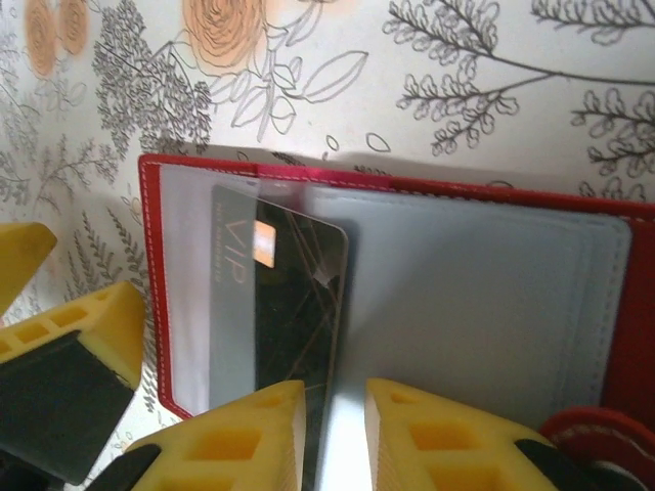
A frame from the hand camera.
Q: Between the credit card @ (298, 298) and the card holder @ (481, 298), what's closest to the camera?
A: card holder
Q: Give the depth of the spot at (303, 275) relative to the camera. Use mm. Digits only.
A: 106
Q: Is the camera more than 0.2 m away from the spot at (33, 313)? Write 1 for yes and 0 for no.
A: 1
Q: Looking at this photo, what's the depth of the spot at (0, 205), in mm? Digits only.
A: 293
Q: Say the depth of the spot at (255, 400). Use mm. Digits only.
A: 79
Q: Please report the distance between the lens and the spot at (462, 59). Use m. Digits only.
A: 0.078
